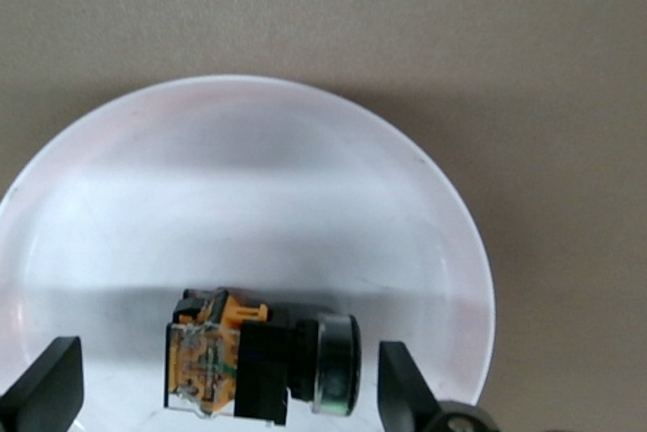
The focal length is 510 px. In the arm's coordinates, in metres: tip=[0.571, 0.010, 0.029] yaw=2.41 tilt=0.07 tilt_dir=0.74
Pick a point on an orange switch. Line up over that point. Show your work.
Orange switch: at (227, 371)
Going straight down, the gripper lands at: (236, 341)
Gap right in the image ≈ -0.003 m
Gap up in the image ≈ -0.010 m
Image right, in the arm's axes = (cos(yaw), sin(yaw)) = (cos(2.41), sin(2.41)) = (-0.744, 0.668)
Image up, in the arm's axes = (-sin(yaw), cos(yaw)) = (-0.668, -0.744)
Move = gap right × image right + gap up × image up = -0.003 × (-0.744, 0.668) + (-0.010) × (-0.668, -0.744) = (0.009, 0.005) m
New position = tip + move = (0.571, 0.010) + (0.009, 0.005) = (0.580, 0.015) m
Length of the move = √(0.009² + 0.005²) = 0.010 m
Lined up already (within 0.02 m)? 0.010 < 0.02, so yes
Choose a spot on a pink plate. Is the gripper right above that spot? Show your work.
Pink plate: at (107, 192)
Going straight down, the gripper lands at: (236, 341)
Gap right in the image ≈ -0.047 m
Gap up in the image ≈ 0.048 m
Image right, in the arm's axes = (cos(yaw), sin(yaw)) = (cos(2.41), sin(2.41)) = (-0.744, 0.668)
Image up, in the arm's axes = (-sin(yaw), cos(yaw)) = (-0.668, -0.744)
Move = gap right × image right + gap up × image up = -0.047 × (-0.744, 0.668) + 0.048 × (-0.668, -0.744) = (0.003, -0.067) m
New position = tip + move = (0.571, 0.010) + (0.003, -0.067) = (0.574, -0.057) m
Length of the move = √(0.003² + (-0.067)²) = 0.067 m
Lined up (within 0.02 m)? 0.067 ≥ 0.02, so no
